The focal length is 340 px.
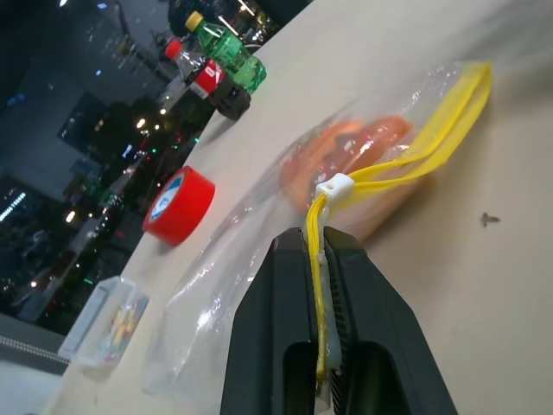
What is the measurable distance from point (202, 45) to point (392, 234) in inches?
19.02

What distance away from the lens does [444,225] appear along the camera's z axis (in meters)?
0.15

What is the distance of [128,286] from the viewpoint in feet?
1.42

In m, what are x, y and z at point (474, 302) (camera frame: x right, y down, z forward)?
(0.071, 0.032, 0.123)

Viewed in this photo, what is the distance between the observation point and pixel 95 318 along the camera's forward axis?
447 mm

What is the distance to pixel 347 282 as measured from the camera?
0.07m

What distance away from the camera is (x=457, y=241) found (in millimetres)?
142

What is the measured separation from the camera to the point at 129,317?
0.41 meters

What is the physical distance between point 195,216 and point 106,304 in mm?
167

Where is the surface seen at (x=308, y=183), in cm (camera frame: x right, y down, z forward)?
(1.7, -1.7, 19.1)

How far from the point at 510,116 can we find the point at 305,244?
134 millimetres

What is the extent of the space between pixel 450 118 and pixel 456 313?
83 millimetres

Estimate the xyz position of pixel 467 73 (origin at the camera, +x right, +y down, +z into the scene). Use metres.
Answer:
(0.092, -0.069, 0.164)

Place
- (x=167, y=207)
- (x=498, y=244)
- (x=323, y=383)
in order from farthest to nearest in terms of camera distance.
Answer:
(x=167, y=207) → (x=498, y=244) → (x=323, y=383)

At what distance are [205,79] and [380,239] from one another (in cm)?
42.8

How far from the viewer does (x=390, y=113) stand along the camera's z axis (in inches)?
7.33

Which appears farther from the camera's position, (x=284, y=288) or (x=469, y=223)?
(x=469, y=223)

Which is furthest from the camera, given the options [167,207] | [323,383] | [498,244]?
[167,207]

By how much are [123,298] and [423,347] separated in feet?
1.45

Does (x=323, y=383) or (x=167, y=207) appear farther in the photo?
(x=167, y=207)

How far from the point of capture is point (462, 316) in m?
0.12

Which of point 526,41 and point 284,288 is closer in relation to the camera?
point 284,288

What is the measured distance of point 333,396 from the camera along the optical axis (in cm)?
6.6
